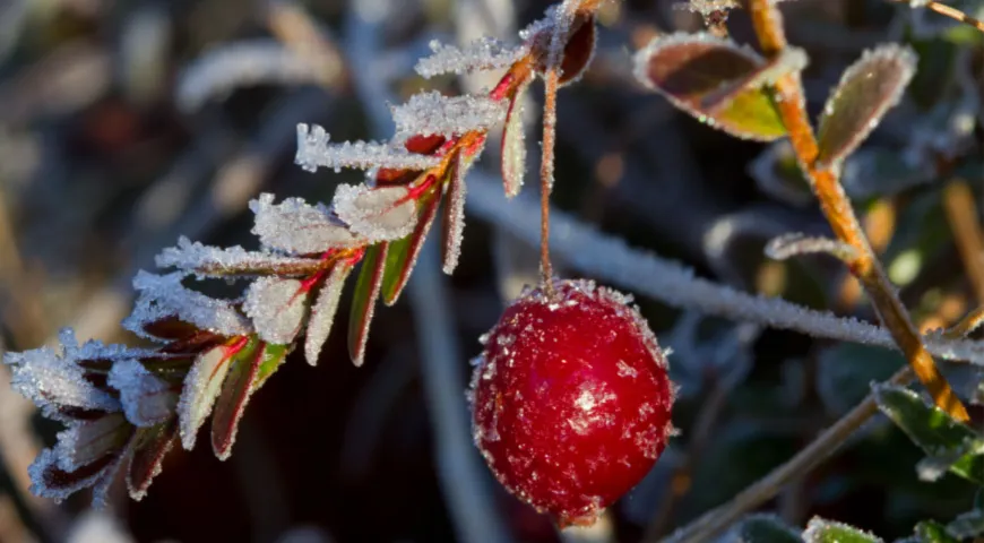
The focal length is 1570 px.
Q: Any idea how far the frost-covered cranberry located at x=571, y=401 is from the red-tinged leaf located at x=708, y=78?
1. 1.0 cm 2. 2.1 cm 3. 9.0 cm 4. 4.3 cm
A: 2
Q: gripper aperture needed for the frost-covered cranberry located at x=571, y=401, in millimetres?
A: 12 mm
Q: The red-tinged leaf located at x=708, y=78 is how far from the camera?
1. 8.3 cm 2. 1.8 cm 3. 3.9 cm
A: 1
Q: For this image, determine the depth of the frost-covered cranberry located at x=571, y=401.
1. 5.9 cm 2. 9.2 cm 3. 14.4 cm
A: 2
